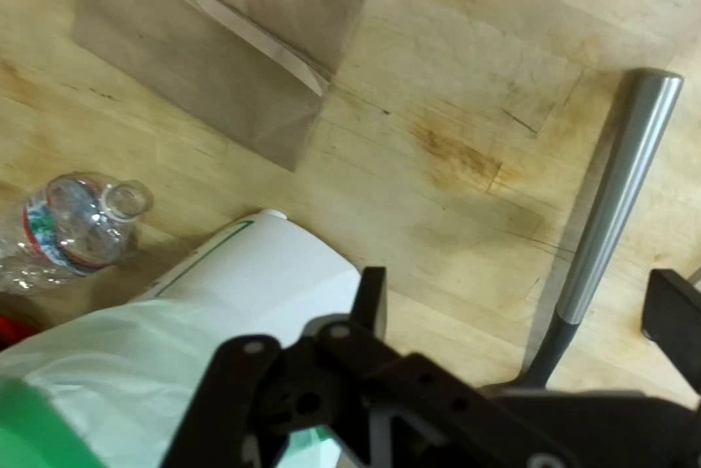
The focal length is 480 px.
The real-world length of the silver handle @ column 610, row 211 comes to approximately 16.0 cm.
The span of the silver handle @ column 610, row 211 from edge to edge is 2.0 cm.
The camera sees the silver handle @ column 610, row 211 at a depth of 27.0 cm.
